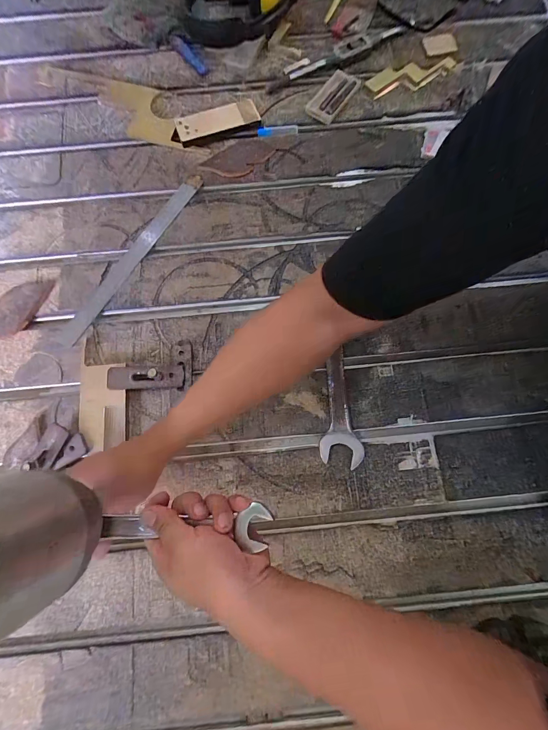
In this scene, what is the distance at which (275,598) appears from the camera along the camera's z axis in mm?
233

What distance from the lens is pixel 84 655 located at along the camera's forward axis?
0.369m

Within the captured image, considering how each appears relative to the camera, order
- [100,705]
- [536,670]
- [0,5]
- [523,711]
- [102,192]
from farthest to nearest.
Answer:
1. [0,5]
2. [102,192]
3. [100,705]
4. [536,670]
5. [523,711]

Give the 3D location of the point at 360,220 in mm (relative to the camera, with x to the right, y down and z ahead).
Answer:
(133, -221, 487)

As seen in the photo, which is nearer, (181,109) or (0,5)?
(181,109)

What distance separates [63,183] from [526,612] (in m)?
0.862

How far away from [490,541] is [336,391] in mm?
259

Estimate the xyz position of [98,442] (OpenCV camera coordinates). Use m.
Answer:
(-0.225, 0.099, 0.407)

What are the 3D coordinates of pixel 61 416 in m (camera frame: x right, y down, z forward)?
(-0.284, 0.069, 0.426)

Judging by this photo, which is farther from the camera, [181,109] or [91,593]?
[181,109]

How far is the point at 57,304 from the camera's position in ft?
1.512

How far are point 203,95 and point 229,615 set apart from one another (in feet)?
2.350

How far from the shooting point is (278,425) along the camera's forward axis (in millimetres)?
426

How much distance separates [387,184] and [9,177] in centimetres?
59.6

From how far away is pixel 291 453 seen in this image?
0.419 metres

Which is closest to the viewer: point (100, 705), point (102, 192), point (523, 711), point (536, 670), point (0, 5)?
point (523, 711)

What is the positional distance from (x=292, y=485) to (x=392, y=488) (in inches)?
5.05

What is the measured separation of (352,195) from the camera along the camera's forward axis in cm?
49.9

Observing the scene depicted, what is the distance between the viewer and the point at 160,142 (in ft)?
1.676

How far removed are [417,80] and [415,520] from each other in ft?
2.267

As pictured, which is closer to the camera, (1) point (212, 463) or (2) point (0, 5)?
(1) point (212, 463)

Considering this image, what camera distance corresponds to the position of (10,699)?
0.360m

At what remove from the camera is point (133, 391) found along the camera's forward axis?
426 mm
